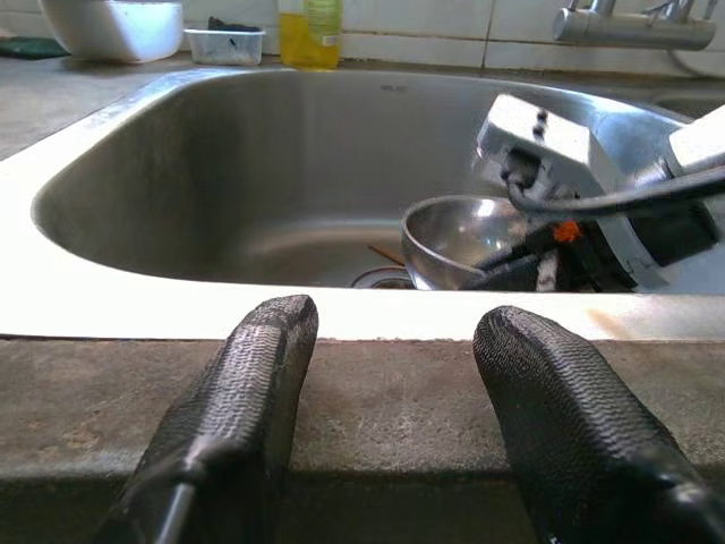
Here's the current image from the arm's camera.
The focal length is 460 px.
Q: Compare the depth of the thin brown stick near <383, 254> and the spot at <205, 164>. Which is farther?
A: thin brown stick near <383, 254>
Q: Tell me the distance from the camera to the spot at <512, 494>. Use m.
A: 0.088
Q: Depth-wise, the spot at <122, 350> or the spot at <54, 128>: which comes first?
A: spot at <122, 350>
